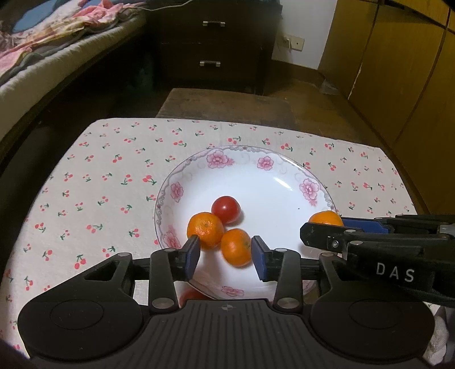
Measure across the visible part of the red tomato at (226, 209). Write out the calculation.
Real span: about 2.9 cm
Opposite edges: (216, 199), (237, 220)
Span in the image = sqrt((237 - 216)^2 + (220 - 199)^2) = 30 px
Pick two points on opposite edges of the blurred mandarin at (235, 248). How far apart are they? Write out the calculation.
Real span: about 3.5 cm
Opposite edges: (235, 228), (235, 267)
Span in the image = 267 - 228 = 39 px
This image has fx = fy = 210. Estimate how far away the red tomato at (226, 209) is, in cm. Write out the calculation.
Distance = focal length * real span / span in the image = 210 * 2.9 / 30 = 20.3 cm
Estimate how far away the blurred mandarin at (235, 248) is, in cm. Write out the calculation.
Distance = focal length * real span / span in the image = 210 * 3.5 / 39 = 18.8 cm
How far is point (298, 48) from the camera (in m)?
1.106
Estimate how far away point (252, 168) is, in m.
0.262
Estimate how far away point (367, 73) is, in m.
0.738
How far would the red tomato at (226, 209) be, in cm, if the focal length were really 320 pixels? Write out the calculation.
Distance = focal length * real span / span in the image = 320 * 2.9 / 30 = 30.9 cm
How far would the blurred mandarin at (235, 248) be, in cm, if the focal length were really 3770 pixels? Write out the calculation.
Distance = focal length * real span / span in the image = 3770 * 3.5 / 39 = 338.3 cm
